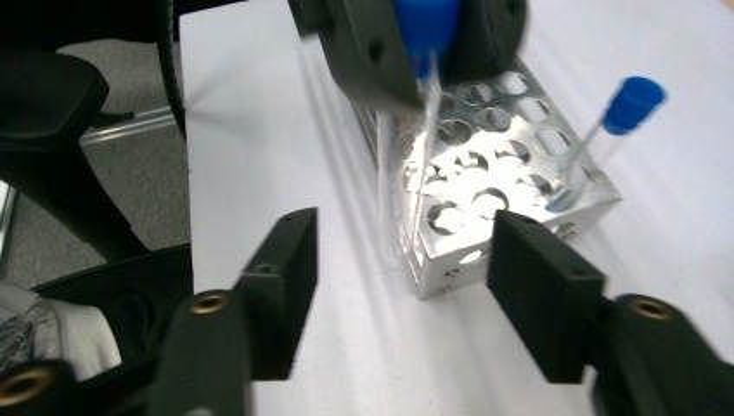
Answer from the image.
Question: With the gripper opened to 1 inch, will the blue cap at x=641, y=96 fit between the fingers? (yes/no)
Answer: Yes

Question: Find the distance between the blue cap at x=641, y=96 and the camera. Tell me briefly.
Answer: Estimated at 5.7 inches.

